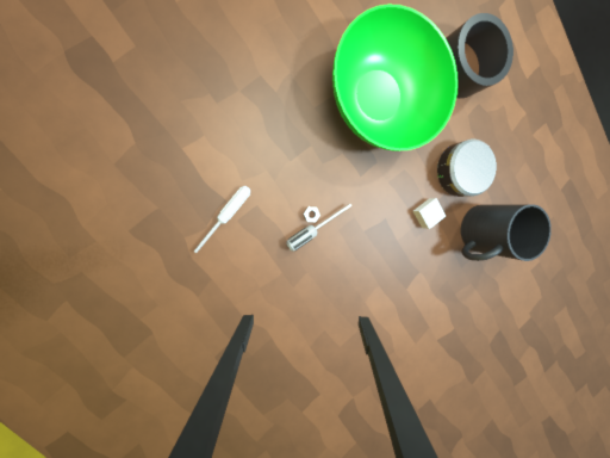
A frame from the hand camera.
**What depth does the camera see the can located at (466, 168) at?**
401 millimetres.

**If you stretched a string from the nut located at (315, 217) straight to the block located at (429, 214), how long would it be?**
179 millimetres.

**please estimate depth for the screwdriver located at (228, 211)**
342 millimetres.

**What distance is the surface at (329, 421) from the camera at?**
417 millimetres.

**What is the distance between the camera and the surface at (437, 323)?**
454 millimetres.

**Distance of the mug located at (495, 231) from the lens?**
390 millimetres.

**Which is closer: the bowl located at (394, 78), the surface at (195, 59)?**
The surface at (195, 59).

